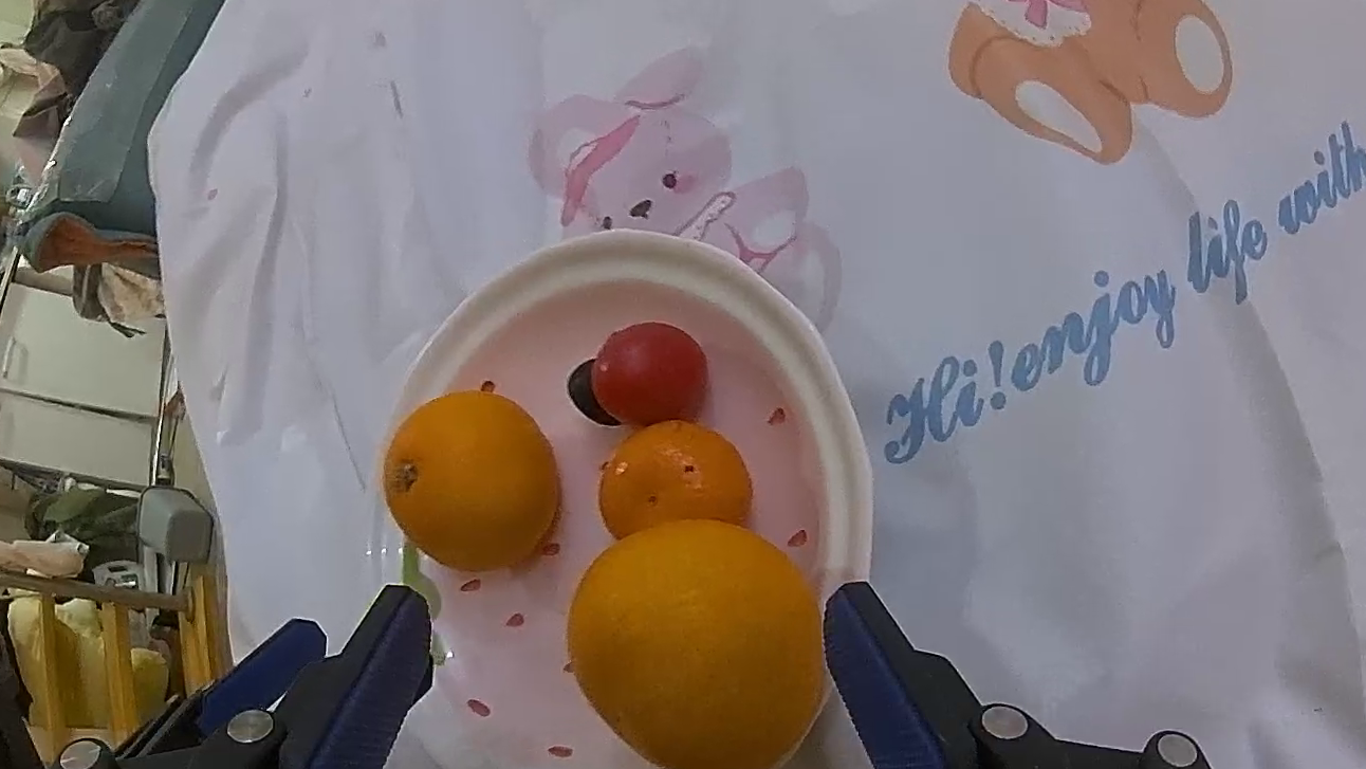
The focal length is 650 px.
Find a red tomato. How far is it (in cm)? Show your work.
Position in the image: (649, 367)
Opposite edges: (592, 374), (706, 374)
Size in the image = 706 − 592 = 114 px
Real size ≈ 3.4 cm
Distance from the camera = focal length × real size ÷ size in the image = 650 × 3.4 ÷ 114 = 19.4 cm
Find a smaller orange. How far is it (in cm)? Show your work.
Position in the image: (666, 472)
Opposite edges: (600, 485), (745, 467)
Size in the image = √((745 − 600)² + (485 − 467)²) = 146 px
Real size ≈ 4.1 cm
Distance from the camera = focal length × real size ÷ size in the image = 650 × 4.1 ÷ 146 = 18.3 cm
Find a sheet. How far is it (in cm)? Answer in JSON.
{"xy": [1077, 61], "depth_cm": 13.6}
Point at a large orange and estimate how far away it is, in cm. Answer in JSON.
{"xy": [696, 625], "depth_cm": 13.1}
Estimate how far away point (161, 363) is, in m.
2.108
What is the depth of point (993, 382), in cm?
14.7
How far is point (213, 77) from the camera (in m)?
0.400
